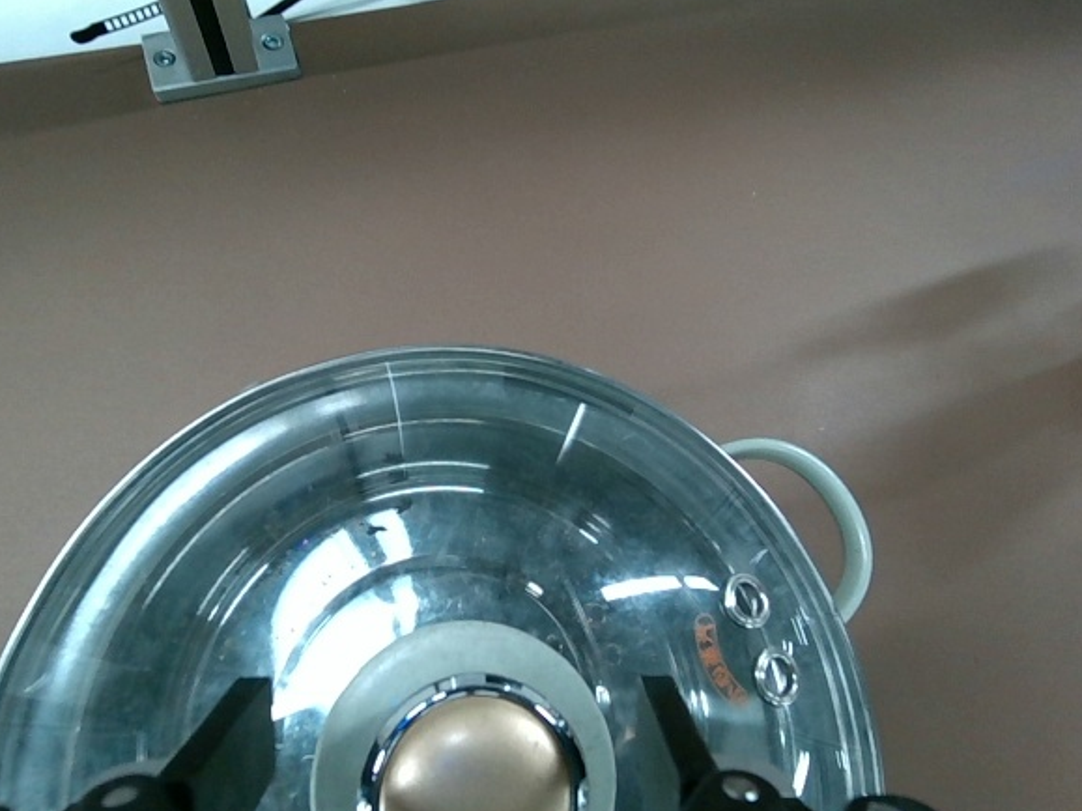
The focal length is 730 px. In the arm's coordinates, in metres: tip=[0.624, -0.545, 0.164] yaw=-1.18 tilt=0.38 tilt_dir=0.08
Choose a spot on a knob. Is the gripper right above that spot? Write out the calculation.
Knob: pixel (479, 793)
Going straight down, the gripper lands at: (455, 700)
Offset right in the image ~ 0.003 m
Offset up in the image ~ -0.015 m
Image right, in the arm's axes = (cos(yaw), sin(yaw)) = (cos(-1.18), sin(-1.18)) = (0.381, -0.925)
Image up, in the arm's axes = (-sin(yaw), cos(yaw)) = (0.925, 0.381)
Move = offset right * image right + offset up * image up = 0.003 * (0.381, -0.925) + (-0.015) * (0.925, 0.381) = (-0.013, -0.008) m
Target = tip + move = (0.624, -0.545) + (-0.013, -0.008) = (0.611, -0.553) m
Length of the move = sqrt((-0.013)**2 + (-0.008)**2) = 0.015 m
Lined up (within 0.02 m)? 0.015 < 0.02, so yes
